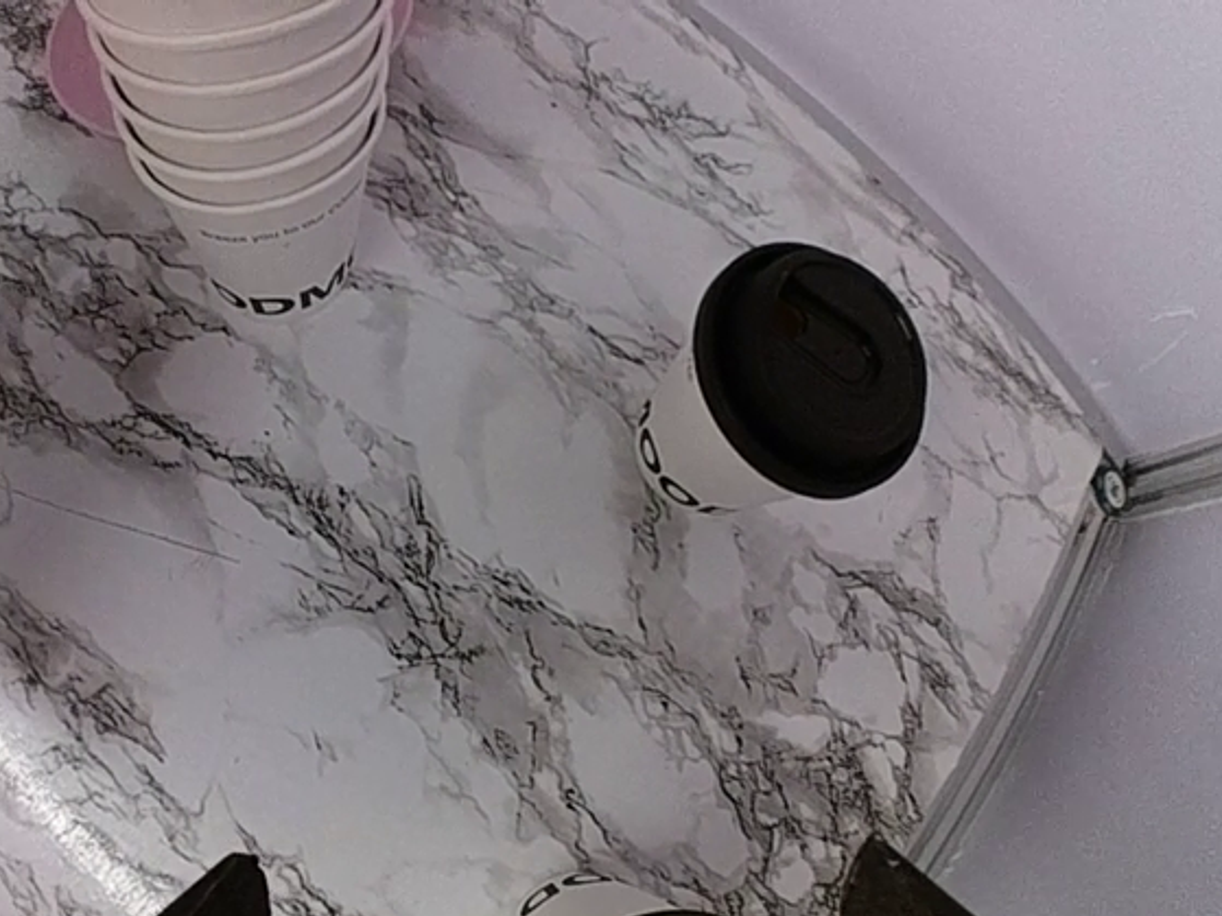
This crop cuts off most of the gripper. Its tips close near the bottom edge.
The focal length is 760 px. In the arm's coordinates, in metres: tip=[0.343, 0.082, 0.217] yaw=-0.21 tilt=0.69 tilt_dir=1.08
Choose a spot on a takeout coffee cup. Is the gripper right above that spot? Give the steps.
Takeout coffee cup: at (210, 55)
Spot straight below the gripper: (436, 753)
Gap right in the image ~ -0.074 m
Gap up in the image ~ 0.167 m
Image right, in the arm's axes = (cos(yaw), sin(yaw)) = (cos(-0.21), sin(-0.21)) = (0.978, -0.208)
Image up, in the arm's axes = (-sin(yaw), cos(yaw)) = (0.208, 0.978)
Move = gap right * image right + gap up * image up = -0.074 * (0.978, -0.208) + 0.167 * (0.208, 0.978) = (-0.038, 0.179) m
New position = tip + move = (0.343, 0.082) + (-0.038, 0.179) = (0.305, 0.261) m
Distance to move = sqrt((-0.038)**2 + 0.179**2) = 0.183 m
Lined up (within 0.02 m)? 0.183 >= 0.02, so no
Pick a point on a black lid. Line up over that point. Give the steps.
Black lid: at (809, 350)
Spot straight below the gripper: (436, 753)
Gap right in the image ~ 0.104 m
Gap up in the image ~ 0.128 m
Image right, in the arm's axes = (cos(yaw), sin(yaw)) = (cos(-0.21), sin(-0.21)) = (0.978, -0.208)
Image up, in the arm's axes = (-sin(yaw), cos(yaw)) = (0.208, 0.978)
Move = gap right * image right + gap up * image up = 0.104 * (0.978, -0.208) + 0.128 * (0.208, 0.978) = (0.128, 0.104) m
New position = tip + move = (0.343, 0.082) + (0.128, 0.104) = (0.471, 0.186) m
Distance to move = sqrt(0.128**2 + 0.104**2) = 0.165 m
Lined up before the move (within 0.02 m)? 0.165 >= 0.02, so no
